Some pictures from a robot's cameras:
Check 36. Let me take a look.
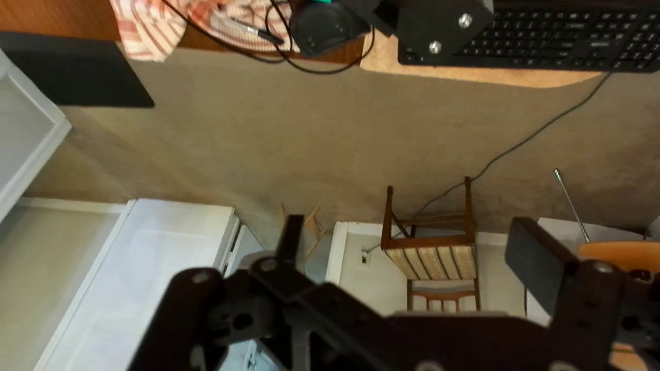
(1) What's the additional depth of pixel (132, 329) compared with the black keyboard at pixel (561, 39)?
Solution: 2.04 m.
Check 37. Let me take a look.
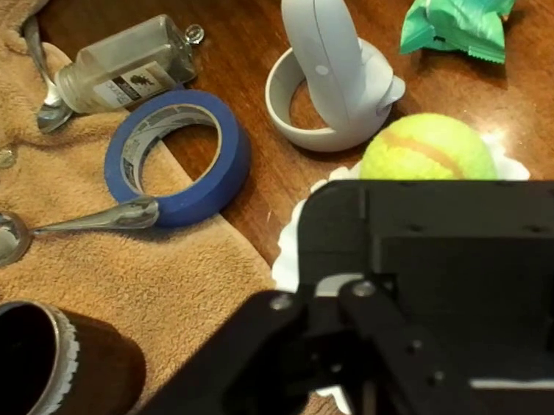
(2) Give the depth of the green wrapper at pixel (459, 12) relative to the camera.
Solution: 0.35 m.
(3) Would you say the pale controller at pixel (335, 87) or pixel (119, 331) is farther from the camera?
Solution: Pixel (119, 331).
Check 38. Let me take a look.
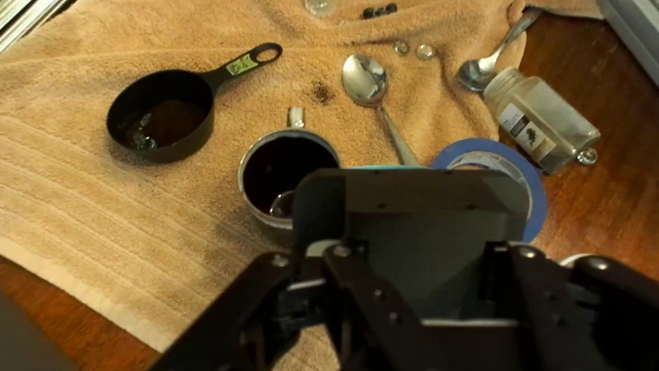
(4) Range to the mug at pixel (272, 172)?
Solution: 0.31 m.
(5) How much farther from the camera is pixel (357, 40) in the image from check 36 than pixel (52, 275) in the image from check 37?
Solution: 0.29 m.
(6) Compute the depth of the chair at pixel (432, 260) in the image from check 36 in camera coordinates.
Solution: 2.18 m.
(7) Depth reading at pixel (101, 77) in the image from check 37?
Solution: 0.46 m.
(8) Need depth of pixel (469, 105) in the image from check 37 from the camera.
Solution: 0.37 m.
